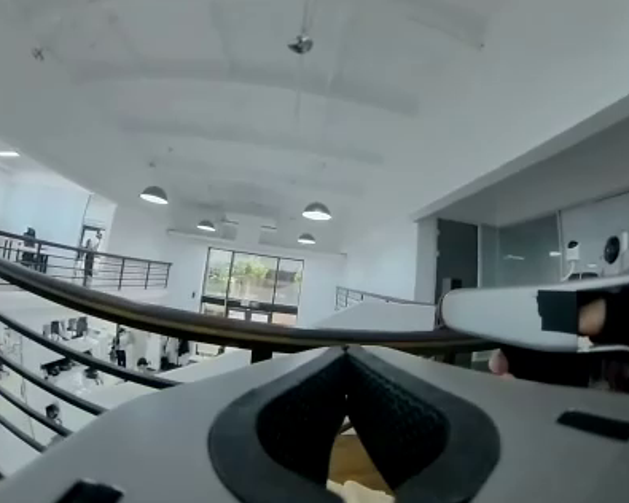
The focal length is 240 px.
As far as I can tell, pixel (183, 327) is 0.62 metres from the camera.
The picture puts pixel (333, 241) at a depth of 6.93 metres.
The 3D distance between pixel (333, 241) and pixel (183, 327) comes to 6.40 metres.
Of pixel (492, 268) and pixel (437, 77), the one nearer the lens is pixel (437, 77).
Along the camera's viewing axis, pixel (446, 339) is 0.69 metres out.
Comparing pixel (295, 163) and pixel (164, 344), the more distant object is pixel (164, 344).
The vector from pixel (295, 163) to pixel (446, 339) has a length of 4.51 metres.
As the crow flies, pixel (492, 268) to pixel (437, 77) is 3.15 metres.
